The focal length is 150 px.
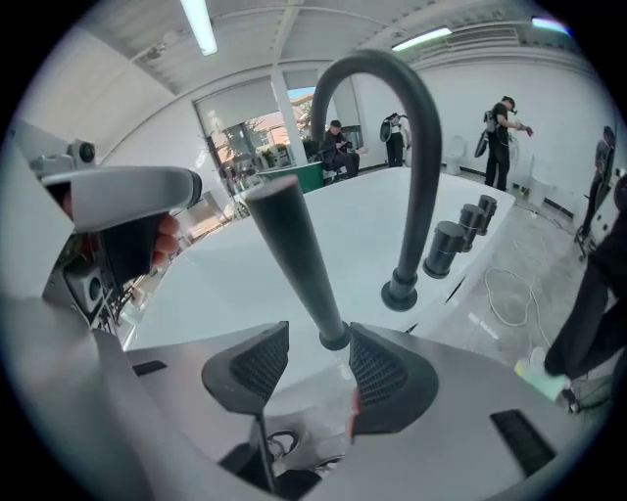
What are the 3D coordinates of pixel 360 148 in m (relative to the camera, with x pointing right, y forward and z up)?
(1.107, 3.193, 2.617)

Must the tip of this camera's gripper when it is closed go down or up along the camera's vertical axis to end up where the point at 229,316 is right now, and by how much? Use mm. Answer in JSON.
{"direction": "down", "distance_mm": 201}

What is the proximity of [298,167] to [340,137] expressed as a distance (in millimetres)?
956

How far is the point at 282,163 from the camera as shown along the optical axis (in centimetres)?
293.9

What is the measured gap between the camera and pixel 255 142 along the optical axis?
97.51 inches

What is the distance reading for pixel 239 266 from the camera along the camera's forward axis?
57.7cm

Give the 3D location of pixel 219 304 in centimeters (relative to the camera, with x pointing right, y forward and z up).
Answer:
(-39.5, 52.9, -21.7)

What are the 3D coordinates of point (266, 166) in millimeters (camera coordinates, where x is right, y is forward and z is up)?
(-1049, 2834, 1835)

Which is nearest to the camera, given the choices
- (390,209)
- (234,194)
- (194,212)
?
(390,209)

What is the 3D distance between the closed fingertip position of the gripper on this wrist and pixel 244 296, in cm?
51.2

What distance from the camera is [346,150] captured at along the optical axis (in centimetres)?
240.7

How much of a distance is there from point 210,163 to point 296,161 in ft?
5.614

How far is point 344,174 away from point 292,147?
1.236m

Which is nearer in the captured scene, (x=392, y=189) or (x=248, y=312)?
(x=248, y=312)

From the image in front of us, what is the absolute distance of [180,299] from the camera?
0.574 m

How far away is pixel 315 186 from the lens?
103.66 inches

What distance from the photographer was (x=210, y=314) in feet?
1.705

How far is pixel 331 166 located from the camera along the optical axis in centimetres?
245.1

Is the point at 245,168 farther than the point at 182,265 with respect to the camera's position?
Yes

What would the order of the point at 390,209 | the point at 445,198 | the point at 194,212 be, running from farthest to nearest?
the point at 194,212 > the point at 390,209 > the point at 445,198

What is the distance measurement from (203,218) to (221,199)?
51.7cm

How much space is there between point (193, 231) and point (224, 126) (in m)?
2.090

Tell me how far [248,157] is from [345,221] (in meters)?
3.016

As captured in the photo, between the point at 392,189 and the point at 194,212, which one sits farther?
the point at 194,212

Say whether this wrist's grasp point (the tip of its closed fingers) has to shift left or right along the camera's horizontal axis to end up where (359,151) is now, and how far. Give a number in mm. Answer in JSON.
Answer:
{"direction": "right", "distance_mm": 1073}

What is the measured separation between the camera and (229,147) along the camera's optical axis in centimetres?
233.4

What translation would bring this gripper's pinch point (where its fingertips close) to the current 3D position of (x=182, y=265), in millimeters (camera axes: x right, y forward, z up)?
(-709, 531, -19)
